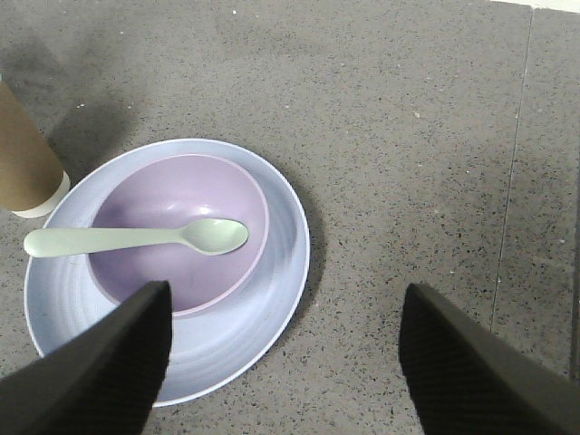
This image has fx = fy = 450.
Q: Would a gripper starting at the left edge of the image have less or more risk of hitting the cup near (34,181) than one at the right edge?
A: More
Q: Going to the cup near (34,181) and then back again, does the gripper move leftward first, in the camera's view?
A: Yes
Q: If someone crossed the spoon near (210,236) over to the gripper's opposite side, would it move right or left as seen by the camera?
A: Right
Q: To centre the bowl near (179,189) in the photo, should the camera be panned right or left?
A: Left
Q: Would nudging the camera rightward bring the bowl near (179,189) closer to the middle of the view?
A: No
